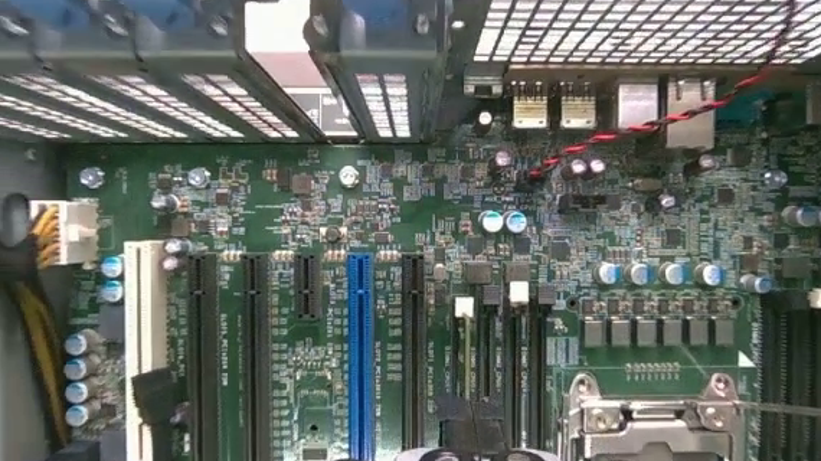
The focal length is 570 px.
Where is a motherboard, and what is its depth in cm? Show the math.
Position in the image: (321, 291)
Edges: (68, 351), (763, 318)
Size in pixels = sqrt((763 - 68)^2 + (351 - 318)^2) = 696 px
True size ≈ 27.2 cm
Distance from the camera = focal length * true size / size in pixels = 570 * 27.2 / 696 = 22.3 cm
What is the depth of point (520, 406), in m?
0.223
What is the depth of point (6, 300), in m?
0.197
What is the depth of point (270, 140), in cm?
21.8
